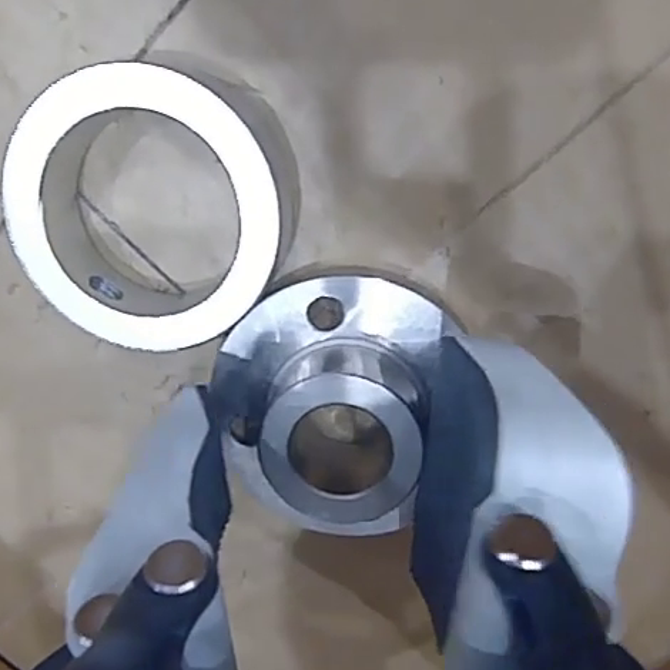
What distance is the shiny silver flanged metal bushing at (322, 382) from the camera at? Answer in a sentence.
The camera is 113 mm from the shiny silver flanged metal bushing at (322, 382).
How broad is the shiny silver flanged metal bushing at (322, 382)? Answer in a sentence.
I'd estimate 38 mm.
